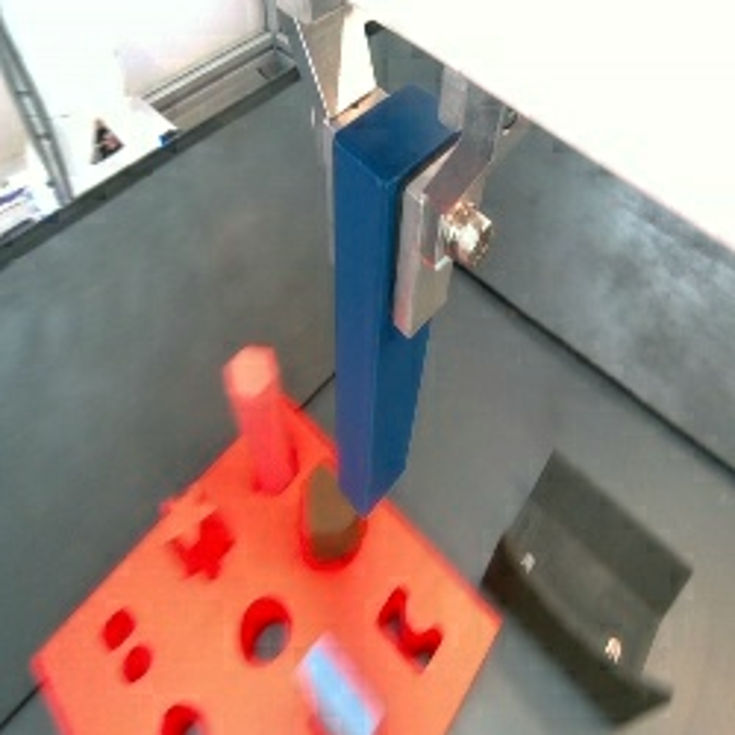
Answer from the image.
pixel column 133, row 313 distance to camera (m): 0.38
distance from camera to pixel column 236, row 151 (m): 0.43
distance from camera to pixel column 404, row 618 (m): 0.33
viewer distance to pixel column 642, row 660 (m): 0.36
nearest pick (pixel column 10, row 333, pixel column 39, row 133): pixel column 10, row 333
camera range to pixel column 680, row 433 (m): 0.46
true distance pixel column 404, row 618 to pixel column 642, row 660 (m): 0.19
